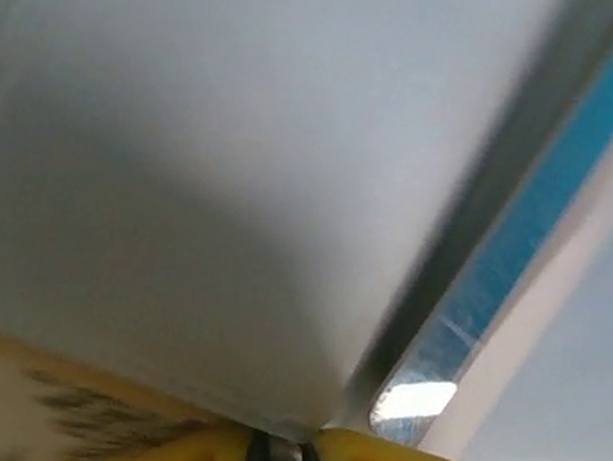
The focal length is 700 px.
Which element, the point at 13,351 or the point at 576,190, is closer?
the point at 13,351

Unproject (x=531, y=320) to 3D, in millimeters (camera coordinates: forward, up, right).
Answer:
(109, -14, 34)

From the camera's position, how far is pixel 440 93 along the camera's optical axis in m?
0.093

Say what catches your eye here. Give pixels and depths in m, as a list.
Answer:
- blue card (597, 109): 0.107 m

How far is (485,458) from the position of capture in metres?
0.110

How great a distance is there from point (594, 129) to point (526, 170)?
0.014 meters

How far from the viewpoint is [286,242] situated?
3.49 inches

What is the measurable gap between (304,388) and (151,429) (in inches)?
0.85

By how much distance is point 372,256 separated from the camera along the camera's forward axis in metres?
0.096

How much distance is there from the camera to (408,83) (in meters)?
0.090

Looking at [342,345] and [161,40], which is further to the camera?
[342,345]

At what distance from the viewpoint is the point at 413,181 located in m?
0.096

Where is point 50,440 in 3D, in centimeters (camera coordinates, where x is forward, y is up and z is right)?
(8.1, -2.4, -3.0)

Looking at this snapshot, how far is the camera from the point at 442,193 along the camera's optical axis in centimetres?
9.9

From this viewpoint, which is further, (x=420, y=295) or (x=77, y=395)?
(x=420, y=295)

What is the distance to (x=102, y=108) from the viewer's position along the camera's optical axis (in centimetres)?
7.3

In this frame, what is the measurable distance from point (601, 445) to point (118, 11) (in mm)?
107
